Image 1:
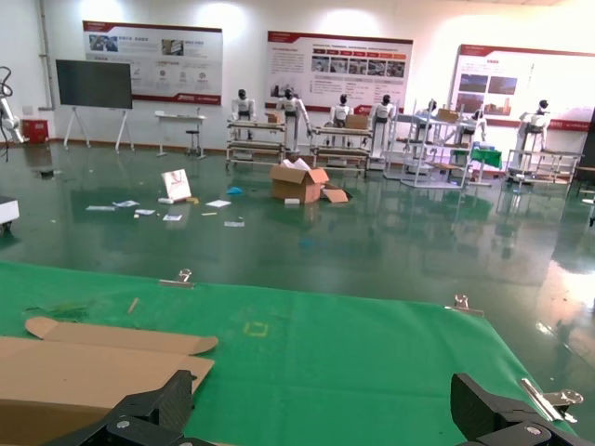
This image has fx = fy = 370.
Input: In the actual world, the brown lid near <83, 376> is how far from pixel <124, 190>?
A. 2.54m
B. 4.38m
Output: B.
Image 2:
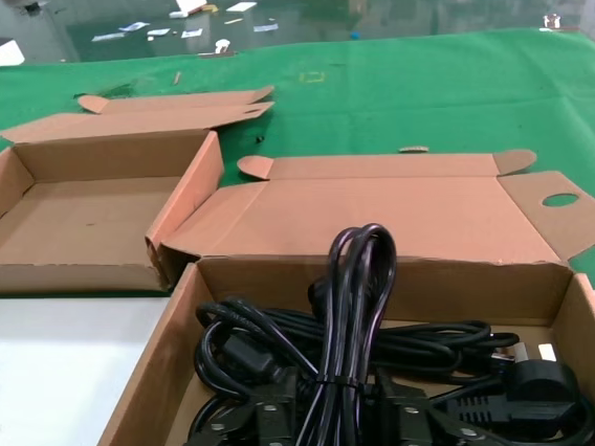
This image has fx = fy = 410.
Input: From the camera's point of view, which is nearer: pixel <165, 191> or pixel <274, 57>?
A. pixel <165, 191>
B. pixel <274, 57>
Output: A.
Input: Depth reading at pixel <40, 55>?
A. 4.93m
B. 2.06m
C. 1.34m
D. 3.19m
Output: D.
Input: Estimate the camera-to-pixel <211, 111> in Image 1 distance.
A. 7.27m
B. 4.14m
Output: A.
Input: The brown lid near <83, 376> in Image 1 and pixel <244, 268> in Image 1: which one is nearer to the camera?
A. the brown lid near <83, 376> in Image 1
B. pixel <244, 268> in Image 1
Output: A.
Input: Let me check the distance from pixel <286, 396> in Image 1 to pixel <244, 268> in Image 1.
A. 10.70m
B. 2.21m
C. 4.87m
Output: B.
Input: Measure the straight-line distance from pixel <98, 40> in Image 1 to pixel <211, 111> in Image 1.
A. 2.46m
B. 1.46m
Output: A.
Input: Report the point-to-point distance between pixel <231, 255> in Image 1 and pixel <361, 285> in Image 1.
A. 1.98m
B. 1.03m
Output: B.
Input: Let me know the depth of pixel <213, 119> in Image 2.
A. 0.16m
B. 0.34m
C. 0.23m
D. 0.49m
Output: D.
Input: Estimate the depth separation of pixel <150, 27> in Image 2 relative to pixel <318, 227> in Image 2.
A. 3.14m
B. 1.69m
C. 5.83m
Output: A.
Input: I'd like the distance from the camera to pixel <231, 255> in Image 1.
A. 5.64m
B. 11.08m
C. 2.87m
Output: C.
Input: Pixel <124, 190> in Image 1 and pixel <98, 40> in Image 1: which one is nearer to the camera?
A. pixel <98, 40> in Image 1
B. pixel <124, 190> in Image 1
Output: B.
